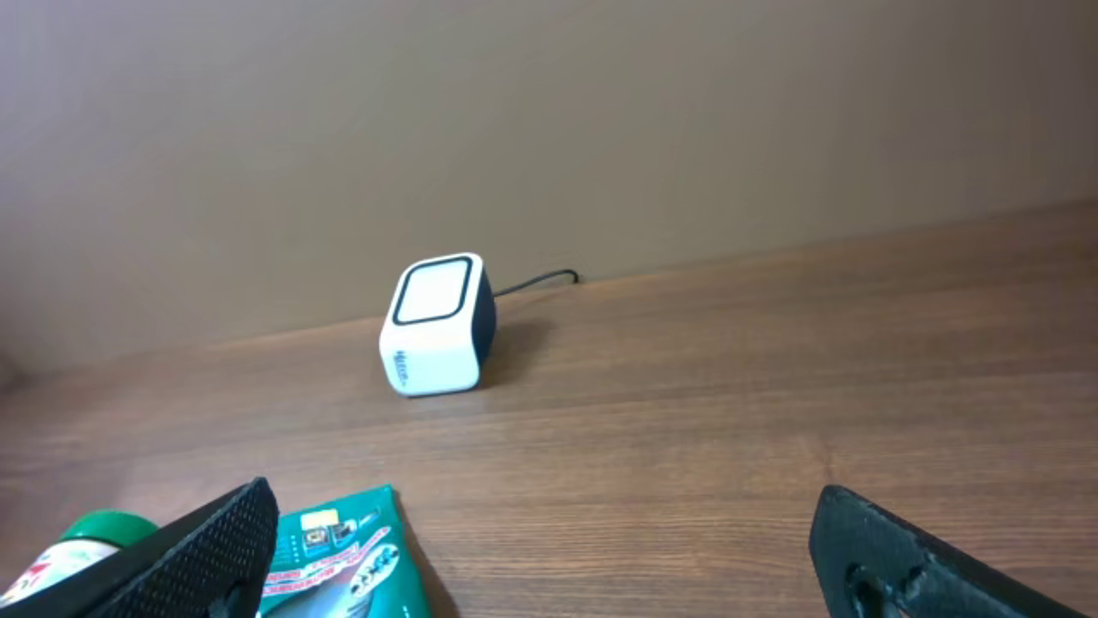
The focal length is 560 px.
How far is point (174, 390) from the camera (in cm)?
67.0
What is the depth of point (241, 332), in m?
0.758
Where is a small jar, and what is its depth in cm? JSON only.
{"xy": [105, 531], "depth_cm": 33.8}
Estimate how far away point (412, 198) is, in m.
0.623
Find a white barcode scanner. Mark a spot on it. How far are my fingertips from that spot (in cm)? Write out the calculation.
Where the fingertips would meet: pixel (542, 511), depth: about 9.5 cm
White barcode scanner: pixel (440, 320), depth: about 49.1 cm
Ahead = object depth - fingertip depth = 49.1 - 9.5 = 39.6 cm
Right of the fingertips: about -9.1 cm
Down from the fingertips: about -2.3 cm
Total distance = sqrt(ahead^2 + right^2 + down^2) = sqrt(39.6^2 + (-9.1)^2 + (-2.3)^2) = 40.7 cm
